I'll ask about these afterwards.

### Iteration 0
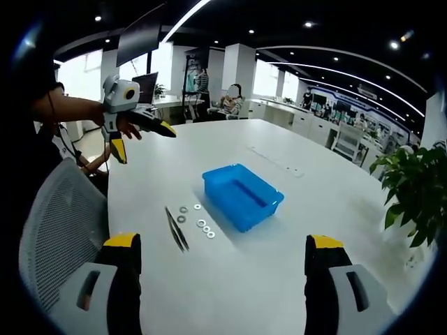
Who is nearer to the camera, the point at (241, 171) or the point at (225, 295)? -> I'd say the point at (225, 295).
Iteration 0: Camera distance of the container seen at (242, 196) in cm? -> I'd say 37cm.
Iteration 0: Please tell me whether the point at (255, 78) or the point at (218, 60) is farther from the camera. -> The farther one is the point at (255, 78).

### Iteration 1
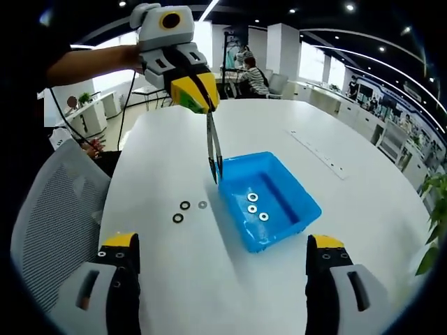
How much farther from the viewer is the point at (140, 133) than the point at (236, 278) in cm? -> Depth difference is 33cm.
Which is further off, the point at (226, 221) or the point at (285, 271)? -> The point at (226, 221) is further.
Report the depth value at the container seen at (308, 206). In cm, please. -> That's 20cm.

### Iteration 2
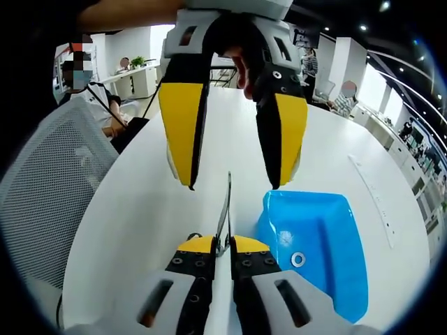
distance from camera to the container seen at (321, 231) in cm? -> It's about 16cm away.

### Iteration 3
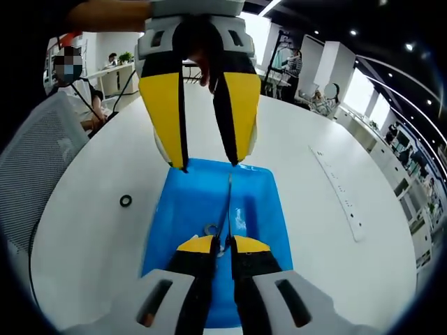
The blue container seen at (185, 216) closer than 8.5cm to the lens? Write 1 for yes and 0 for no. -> 0
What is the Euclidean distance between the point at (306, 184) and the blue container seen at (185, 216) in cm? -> The distance is about 22cm.
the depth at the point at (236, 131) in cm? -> Depth: 7cm.
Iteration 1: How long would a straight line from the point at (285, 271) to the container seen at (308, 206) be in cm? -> Best guess: 11cm.
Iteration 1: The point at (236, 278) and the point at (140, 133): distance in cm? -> They're about 55cm apart.
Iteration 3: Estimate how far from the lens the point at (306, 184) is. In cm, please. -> It's about 25cm away.
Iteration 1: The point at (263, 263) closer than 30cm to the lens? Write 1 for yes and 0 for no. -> 1
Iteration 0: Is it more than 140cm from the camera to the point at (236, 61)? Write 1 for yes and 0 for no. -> 1
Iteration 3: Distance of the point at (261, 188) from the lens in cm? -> Roughly 19cm from the viewpoint.
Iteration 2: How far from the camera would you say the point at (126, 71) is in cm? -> Depth: 222cm.
